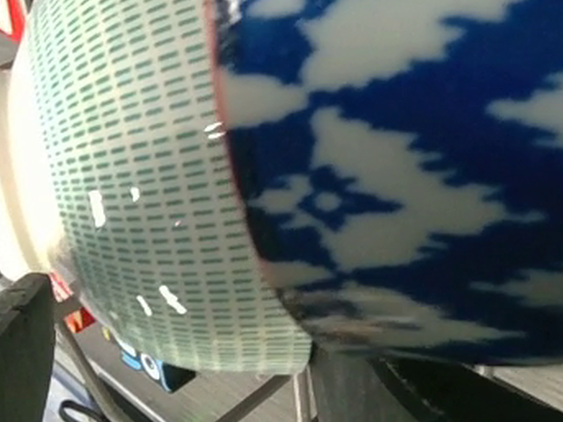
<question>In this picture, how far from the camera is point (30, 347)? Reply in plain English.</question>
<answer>Measured from the camera, point (30, 347) is 4.7 inches away.</answer>
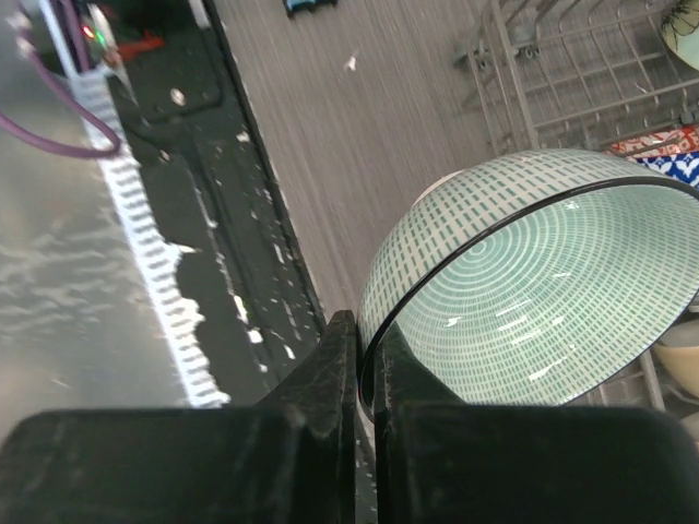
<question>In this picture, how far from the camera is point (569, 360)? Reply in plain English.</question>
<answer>Measured from the camera, point (569, 360) is 6.8 inches away.</answer>
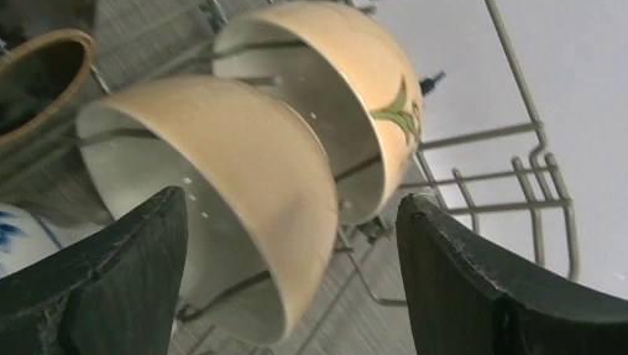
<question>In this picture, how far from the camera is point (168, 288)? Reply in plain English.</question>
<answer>Measured from the camera, point (168, 288) is 5.1 inches away.</answer>
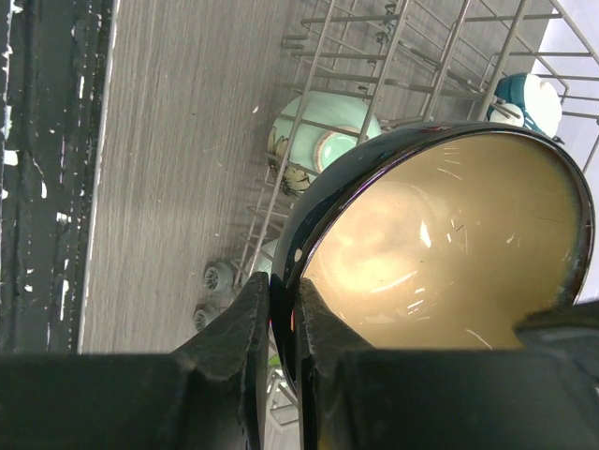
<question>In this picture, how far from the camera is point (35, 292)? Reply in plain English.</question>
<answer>Measured from the camera, point (35, 292) is 13.7 inches away.</answer>
